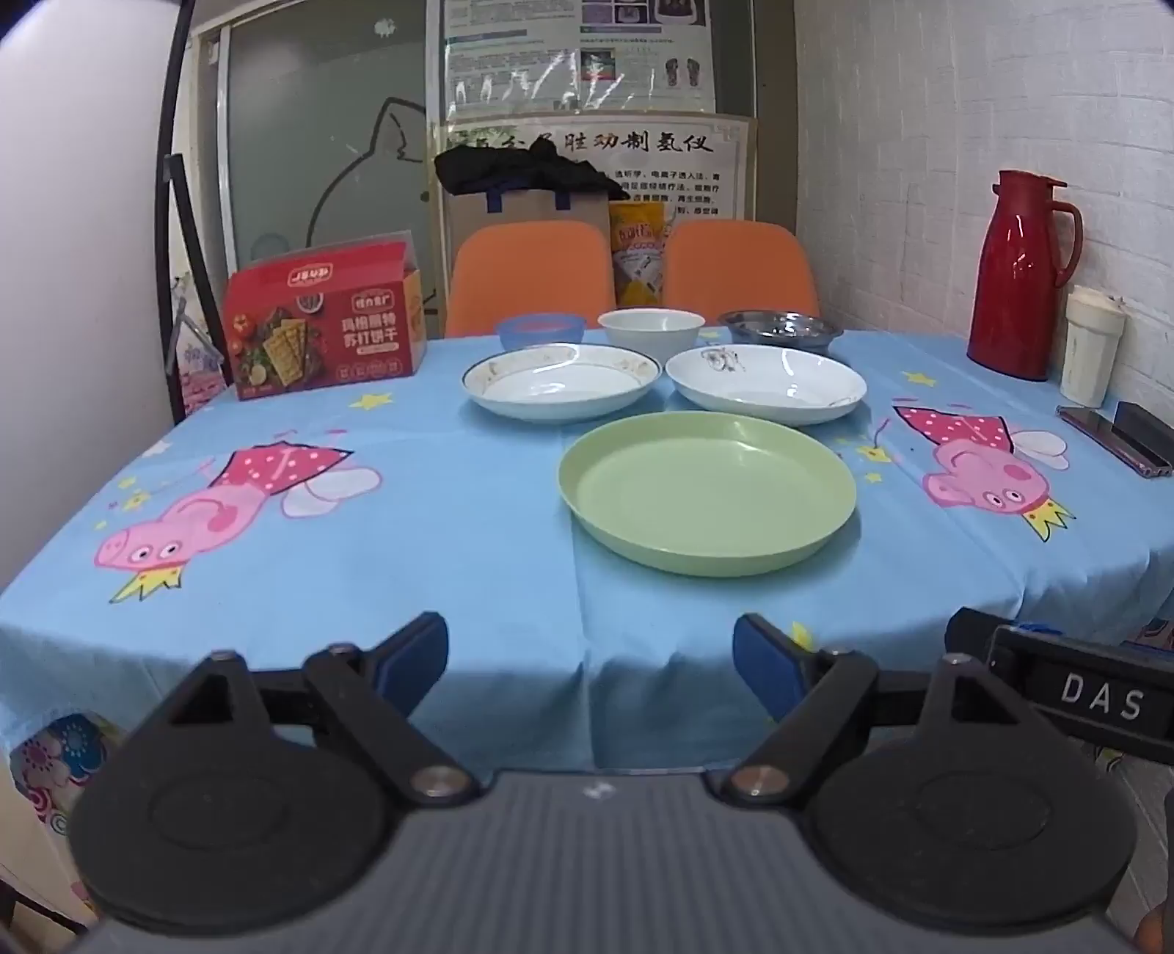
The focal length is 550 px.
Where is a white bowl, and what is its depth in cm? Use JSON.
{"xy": [658, 332], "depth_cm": 52.3}
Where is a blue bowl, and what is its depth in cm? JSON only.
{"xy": [564, 332], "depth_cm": 55.3}
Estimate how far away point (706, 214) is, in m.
1.470
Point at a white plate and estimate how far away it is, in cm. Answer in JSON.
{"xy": [548, 382], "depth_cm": 51.2}
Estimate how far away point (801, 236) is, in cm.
145.0
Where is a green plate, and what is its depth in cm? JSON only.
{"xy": [695, 494], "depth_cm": 33.2}
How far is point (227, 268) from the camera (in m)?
1.426
